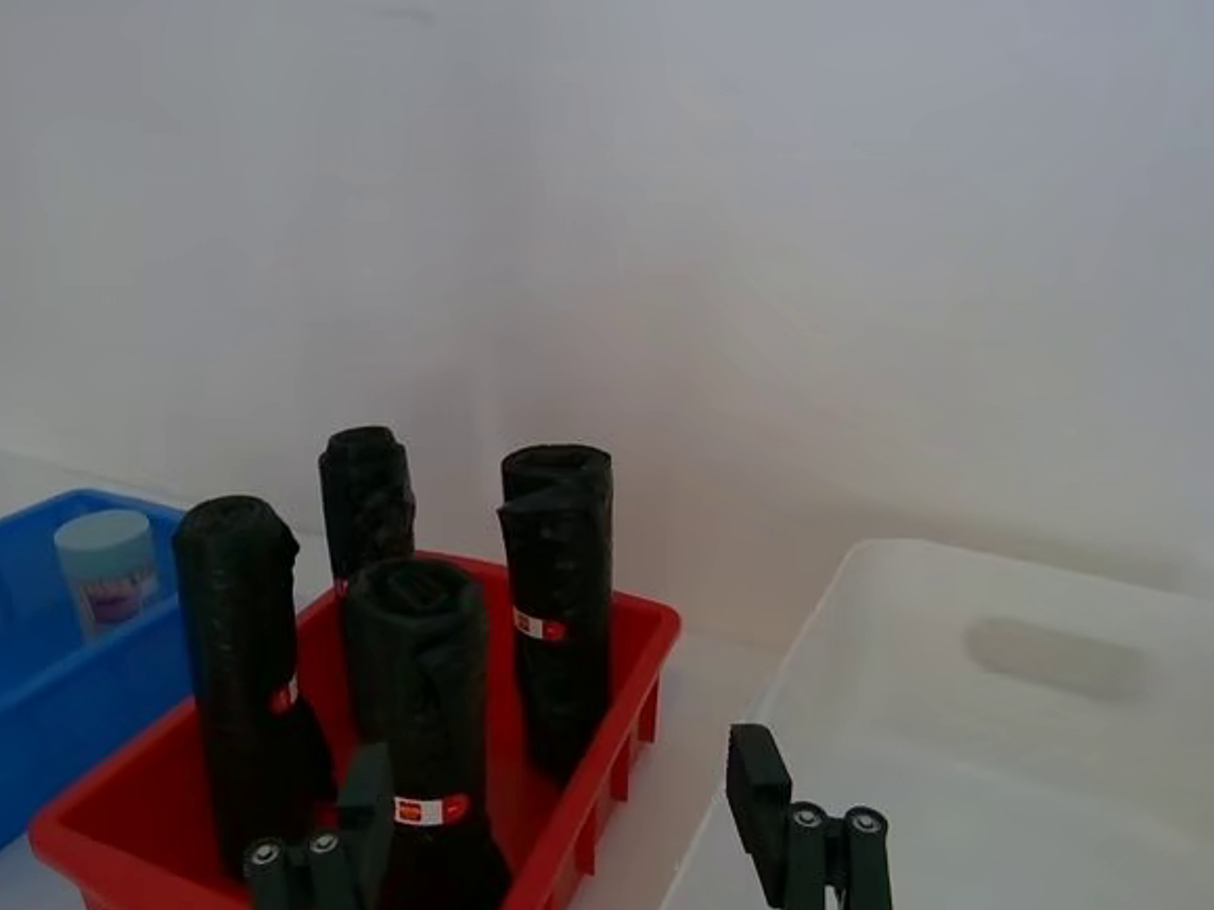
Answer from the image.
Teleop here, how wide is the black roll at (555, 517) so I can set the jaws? 4.3 cm.
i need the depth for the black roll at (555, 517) 33.9 cm.
